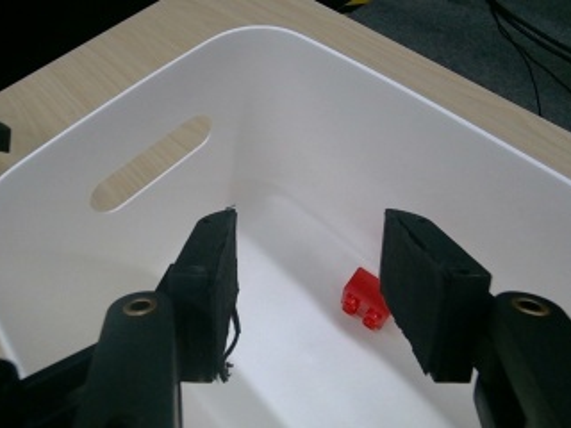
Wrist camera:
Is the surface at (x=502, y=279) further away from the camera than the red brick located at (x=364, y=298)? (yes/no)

No.

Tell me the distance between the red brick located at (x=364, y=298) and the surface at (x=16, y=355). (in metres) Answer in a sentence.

Measured in 3D, the distance from the red brick located at (x=364, y=298) to the surface at (x=16, y=355) is 0.179 m.

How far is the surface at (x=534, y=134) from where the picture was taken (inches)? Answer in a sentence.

The distance between the lens and the surface at (x=534, y=134) is 13.8 in.

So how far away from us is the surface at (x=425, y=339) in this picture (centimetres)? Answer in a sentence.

Seen from the camera, the surface at (x=425, y=339) lies at a depth of 7.8 cm.

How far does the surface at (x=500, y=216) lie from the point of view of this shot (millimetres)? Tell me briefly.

The depth of the surface at (x=500, y=216) is 181 mm.

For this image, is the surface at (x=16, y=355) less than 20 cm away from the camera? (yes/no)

Yes.

